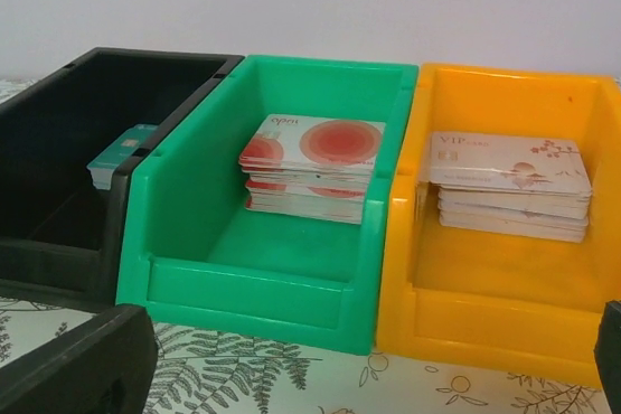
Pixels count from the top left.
What's the straight-line gap from fingertip to the orange bin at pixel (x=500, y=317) in m? -> 0.116
